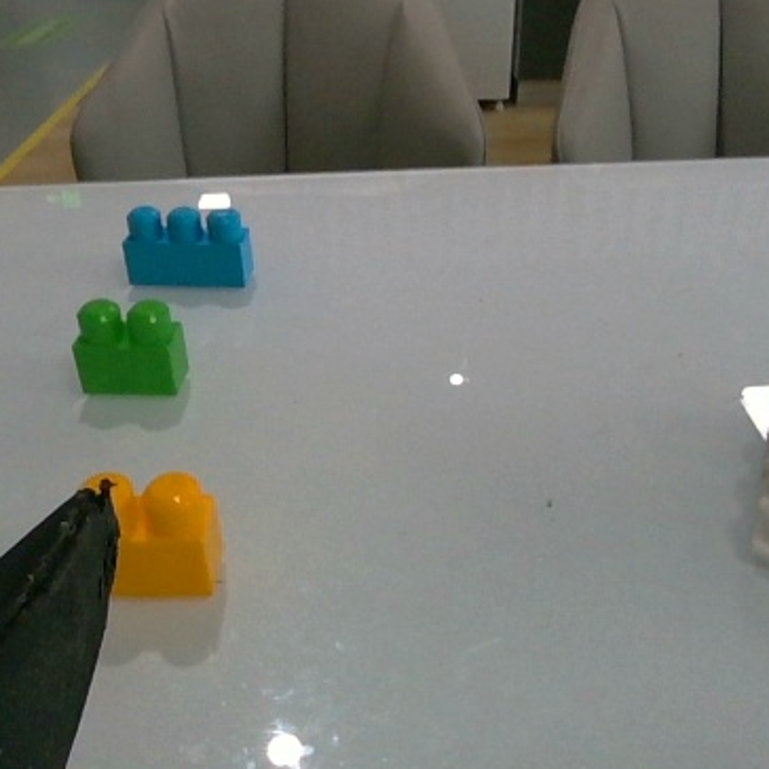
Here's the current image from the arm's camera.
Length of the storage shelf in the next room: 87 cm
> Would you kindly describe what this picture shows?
Three toy building blocks in blue, green and orange-yellow sit along the left side of a shiny pale table, with chairs behind it and a dark gripper finger at the lower left.
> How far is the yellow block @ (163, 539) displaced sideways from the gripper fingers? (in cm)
Left by 9.7 cm
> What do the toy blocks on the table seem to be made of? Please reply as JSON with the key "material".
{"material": "plastic"}
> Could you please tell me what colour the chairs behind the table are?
The chairs are grey.
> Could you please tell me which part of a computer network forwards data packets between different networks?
A router
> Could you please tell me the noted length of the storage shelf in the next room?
The storage shelf in the next room is 87 cm long.
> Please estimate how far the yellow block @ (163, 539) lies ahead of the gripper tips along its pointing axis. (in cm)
19.9 cm
